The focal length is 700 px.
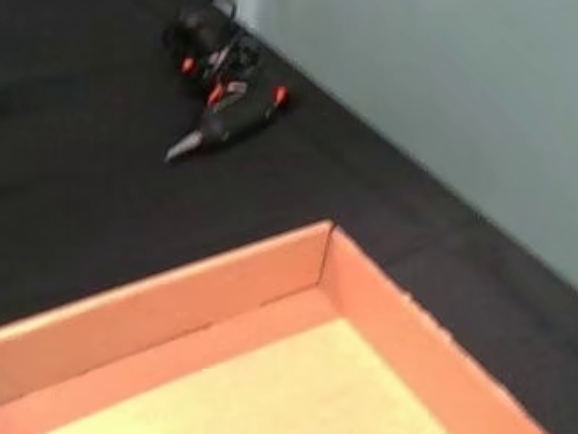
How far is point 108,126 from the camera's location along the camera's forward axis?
46.4 cm

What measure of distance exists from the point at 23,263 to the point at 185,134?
15.4cm

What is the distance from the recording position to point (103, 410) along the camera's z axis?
0.29 metres

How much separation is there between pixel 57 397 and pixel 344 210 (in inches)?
8.24

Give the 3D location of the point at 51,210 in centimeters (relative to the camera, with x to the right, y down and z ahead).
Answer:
(-13.7, -0.4, 38.8)

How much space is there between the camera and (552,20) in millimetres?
695

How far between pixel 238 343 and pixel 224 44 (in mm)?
247

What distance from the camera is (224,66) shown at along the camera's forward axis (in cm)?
47.3

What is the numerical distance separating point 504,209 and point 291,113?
1.262 feet

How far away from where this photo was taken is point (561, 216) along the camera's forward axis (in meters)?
0.75

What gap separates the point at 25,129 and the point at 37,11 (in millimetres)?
191

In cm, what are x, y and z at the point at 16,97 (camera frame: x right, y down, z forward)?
(-19.3, -8.5, 47.5)

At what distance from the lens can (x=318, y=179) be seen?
45.2cm

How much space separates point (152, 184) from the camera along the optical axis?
0.42 meters

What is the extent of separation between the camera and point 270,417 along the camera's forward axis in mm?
303

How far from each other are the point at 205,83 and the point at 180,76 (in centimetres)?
5.2

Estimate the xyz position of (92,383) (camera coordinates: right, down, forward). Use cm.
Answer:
(-8.7, 7.4, 30.0)

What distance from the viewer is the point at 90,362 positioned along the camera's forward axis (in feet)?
0.99

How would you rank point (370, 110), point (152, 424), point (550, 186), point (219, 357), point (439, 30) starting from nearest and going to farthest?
point (152, 424)
point (219, 357)
point (550, 186)
point (439, 30)
point (370, 110)

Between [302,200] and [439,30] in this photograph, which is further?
[439,30]

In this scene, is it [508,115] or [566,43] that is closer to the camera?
[566,43]

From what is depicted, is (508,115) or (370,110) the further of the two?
(370,110)

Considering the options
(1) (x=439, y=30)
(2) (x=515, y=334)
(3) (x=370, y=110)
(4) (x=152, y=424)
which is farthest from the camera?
(3) (x=370, y=110)
